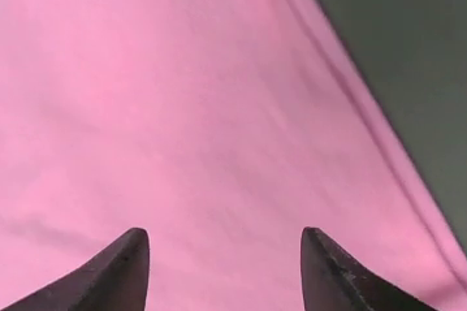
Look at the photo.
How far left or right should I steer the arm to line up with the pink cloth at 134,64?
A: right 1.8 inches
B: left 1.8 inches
B
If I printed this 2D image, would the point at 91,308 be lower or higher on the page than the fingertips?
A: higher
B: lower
B
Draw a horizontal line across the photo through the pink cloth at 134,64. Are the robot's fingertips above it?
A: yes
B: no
B
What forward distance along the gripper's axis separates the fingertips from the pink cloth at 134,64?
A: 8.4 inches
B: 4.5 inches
B
